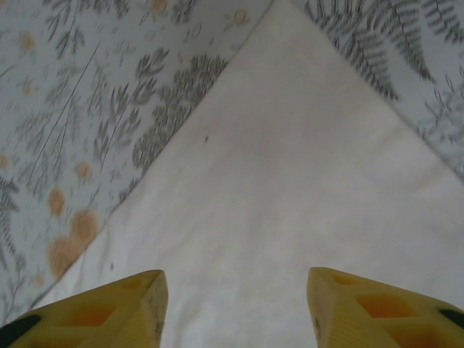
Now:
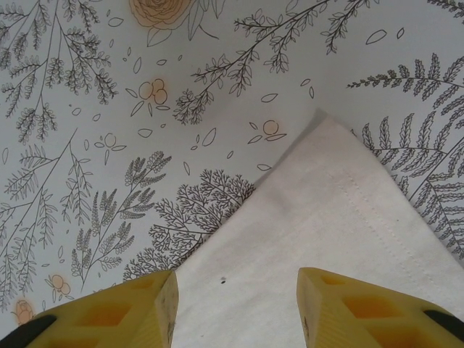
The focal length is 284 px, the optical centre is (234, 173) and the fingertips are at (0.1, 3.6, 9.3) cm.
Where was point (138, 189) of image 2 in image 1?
[144, 81]
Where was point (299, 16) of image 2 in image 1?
out of view
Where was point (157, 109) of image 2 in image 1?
[159, 16]
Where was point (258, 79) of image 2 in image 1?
out of view
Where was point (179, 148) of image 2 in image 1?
[174, 43]
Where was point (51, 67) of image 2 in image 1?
out of view
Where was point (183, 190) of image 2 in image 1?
[177, 74]
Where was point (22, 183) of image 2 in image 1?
[58, 92]
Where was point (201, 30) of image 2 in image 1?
out of view
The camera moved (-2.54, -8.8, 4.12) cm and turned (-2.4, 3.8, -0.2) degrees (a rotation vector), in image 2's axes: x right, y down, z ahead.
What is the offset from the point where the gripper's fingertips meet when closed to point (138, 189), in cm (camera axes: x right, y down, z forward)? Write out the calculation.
In image 1: (144, 81)
Lens distortion: small
Without the rotation = (144, 81) rotated by (2.4, -3.8, 0.2) degrees = (122, 65)
Parallax in y = 65 - 189 = -124 px
Pixels from centre = 65 - 173 = -108 px
Depth = (focal length * move down - pixels from centre * move ahead) / parallax = (284 * (-8.8) - (-108) * 4.12) / (-124) = (-2499.2 - (-444.96)) / (-124) = -2054.24 / (-124) = 16.6 cm
Right of the camera = (x - centre x) * depth / focal length = (138 - 234) * 16.6 / 284 = -5.6 cm
Down from the camera = (y - centre y) * depth / focal length = (189 - 173) * 16.6 / 284 = 0.9 cm
Offset = (right, down, depth) - fingertips = (-5.6, 0.9, 16.6) - (0.1, 3.6, 9.3) = (-5.7, -2.7, 7.3) cm
Between the fingers? no
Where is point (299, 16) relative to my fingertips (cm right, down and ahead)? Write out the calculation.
In image 1: out of view, so can't triangulate
Depth by eye ~ 12.8 cm
Right of the camera = (x - centre x) * depth / focal length = (299 - 234) * 12.8 / 284 = 2.9 cm
Down from the camera = (y - centre y) * depth / focal length = (16 - 173) * 12.8 / 284 = -7.1 cm
Offset = (right, down, depth) - fingertips = (2.9, -7.1, 12.8) - (0.1, 3.6, 9.3) = (2.8, -10.7, 3.5) cm
Between the fingers? no
